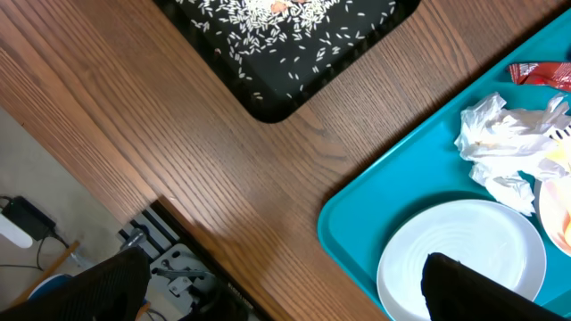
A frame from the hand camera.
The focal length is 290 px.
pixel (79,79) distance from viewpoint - 12.1 inches
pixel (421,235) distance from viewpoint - 13.2 inches
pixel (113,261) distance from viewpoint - 3.1 inches
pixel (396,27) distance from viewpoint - 10.8 inches
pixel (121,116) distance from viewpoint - 12.4 inches
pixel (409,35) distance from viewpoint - 11.3 inches
